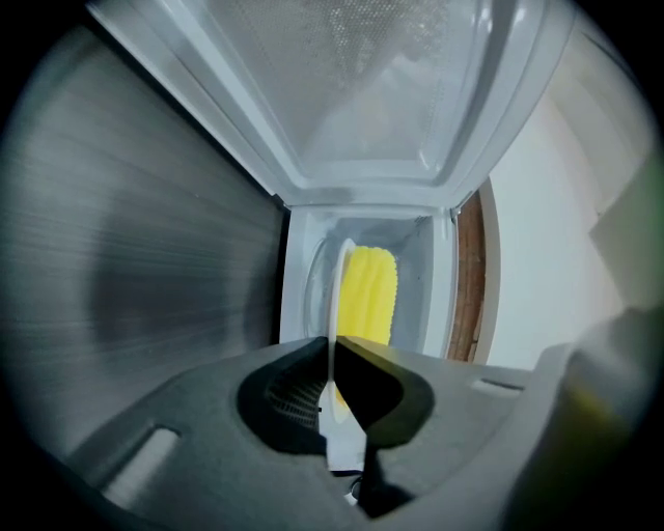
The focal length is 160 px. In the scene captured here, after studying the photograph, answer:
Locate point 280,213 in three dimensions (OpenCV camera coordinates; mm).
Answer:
(-78, -78, 227)

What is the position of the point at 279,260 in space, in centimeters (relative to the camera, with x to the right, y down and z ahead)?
(-8.1, -0.5, 23.7)

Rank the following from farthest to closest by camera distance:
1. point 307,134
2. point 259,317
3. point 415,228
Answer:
point 415,228, point 259,317, point 307,134

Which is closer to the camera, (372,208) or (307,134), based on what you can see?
(307,134)

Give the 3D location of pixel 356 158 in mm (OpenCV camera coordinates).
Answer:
(23, -100, 130)

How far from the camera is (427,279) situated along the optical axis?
191mm

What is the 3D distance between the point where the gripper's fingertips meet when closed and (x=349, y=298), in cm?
3.0

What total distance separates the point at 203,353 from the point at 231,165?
0.191 metres

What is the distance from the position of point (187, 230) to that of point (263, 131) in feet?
0.339

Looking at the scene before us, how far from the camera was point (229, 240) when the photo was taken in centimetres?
14.6

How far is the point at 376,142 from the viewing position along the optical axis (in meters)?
0.110

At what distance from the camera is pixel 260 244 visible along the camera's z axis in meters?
0.195

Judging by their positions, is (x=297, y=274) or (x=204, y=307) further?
(x=297, y=274)

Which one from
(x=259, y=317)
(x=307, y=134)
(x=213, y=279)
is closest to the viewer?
(x=307, y=134)

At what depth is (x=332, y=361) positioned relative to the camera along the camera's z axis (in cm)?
10.0

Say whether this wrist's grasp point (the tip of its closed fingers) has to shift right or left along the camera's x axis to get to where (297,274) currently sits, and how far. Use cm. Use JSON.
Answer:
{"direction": "left", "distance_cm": 5.9}

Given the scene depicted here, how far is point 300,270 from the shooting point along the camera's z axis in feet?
0.749

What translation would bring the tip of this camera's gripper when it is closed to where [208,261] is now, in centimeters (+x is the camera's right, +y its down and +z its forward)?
(-12.3, -5.5, 1.4)

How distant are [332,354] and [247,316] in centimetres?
13.1

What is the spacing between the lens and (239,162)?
129 millimetres

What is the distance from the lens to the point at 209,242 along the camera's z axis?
12.3cm

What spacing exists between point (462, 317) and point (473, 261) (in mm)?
259

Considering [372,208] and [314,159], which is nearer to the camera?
[314,159]

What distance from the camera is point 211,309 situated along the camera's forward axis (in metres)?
0.128

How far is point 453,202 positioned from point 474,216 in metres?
0.695

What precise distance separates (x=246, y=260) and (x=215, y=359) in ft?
0.379

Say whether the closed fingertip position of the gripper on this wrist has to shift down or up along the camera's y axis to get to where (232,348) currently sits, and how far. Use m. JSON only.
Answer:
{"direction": "down", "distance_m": 0.046}
